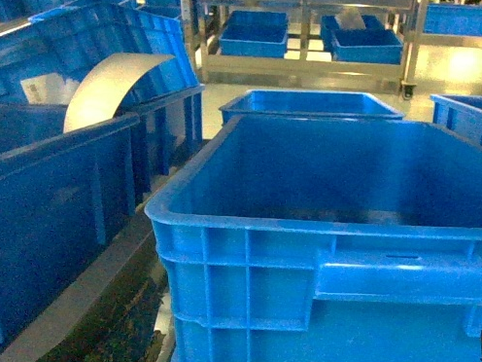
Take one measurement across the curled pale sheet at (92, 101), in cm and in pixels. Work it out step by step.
Physical size ≈ 16.3 cm
Edge pixels: (63, 130), (143, 53)
Apparent size = √((143 − 63)² + (130 − 53)²) = 111 px
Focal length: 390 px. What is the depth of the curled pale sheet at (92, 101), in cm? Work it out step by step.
Depth = focal length × physical size ÷ apparent size = 390 × 16.3 ÷ 111 = 57.3 cm
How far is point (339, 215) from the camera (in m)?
0.649
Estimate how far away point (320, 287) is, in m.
0.233
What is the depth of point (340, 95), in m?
1.020
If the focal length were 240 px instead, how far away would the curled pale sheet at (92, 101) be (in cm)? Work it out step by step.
Depth = focal length × physical size ÷ apparent size = 240 × 16.3 ÷ 111 = 35.2 cm
